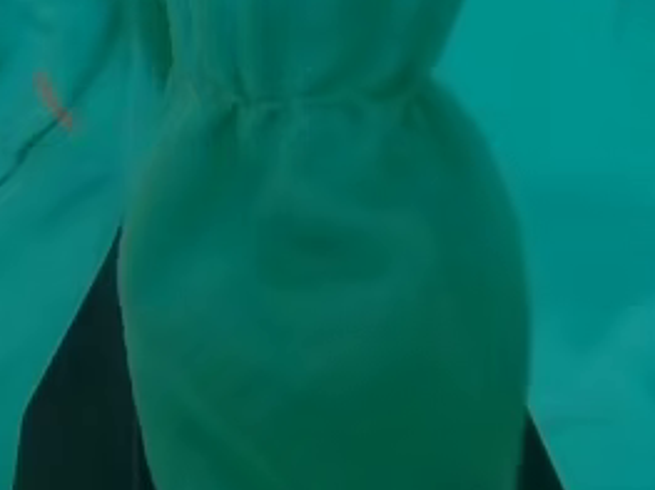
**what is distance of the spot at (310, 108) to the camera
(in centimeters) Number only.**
6.2

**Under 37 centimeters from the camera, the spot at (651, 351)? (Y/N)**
Y.

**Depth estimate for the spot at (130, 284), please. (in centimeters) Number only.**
6.7

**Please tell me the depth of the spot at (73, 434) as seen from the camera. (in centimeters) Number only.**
6.5

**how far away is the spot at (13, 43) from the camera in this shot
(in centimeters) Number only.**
13.7

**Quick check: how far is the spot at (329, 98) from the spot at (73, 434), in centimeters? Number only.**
2.8

